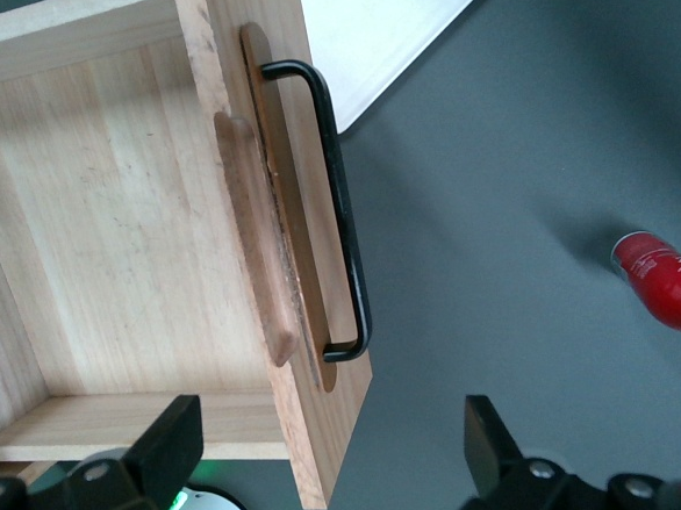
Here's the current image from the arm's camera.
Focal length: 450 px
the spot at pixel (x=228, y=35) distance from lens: 20.5 centimetres
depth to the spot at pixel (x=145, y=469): 10.8 centimetres
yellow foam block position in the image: not in this picture
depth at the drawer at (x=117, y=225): 34.9 centimetres
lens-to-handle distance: 23.7 centimetres
